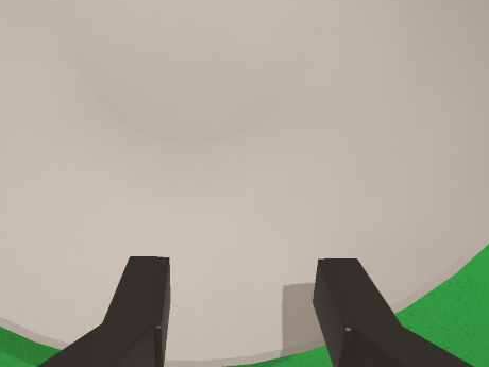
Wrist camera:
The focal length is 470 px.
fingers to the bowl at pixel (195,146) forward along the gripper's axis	0.039 meters.
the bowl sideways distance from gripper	Left 0.012 meters.
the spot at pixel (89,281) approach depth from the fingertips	0.015 meters.
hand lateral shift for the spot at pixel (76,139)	Left 0.048 meters.
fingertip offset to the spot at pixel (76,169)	Left 0.048 meters; up 0.016 meters; forward 0.033 meters.
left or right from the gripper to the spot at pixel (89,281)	Left.
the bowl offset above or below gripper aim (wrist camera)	Up 0.021 meters.
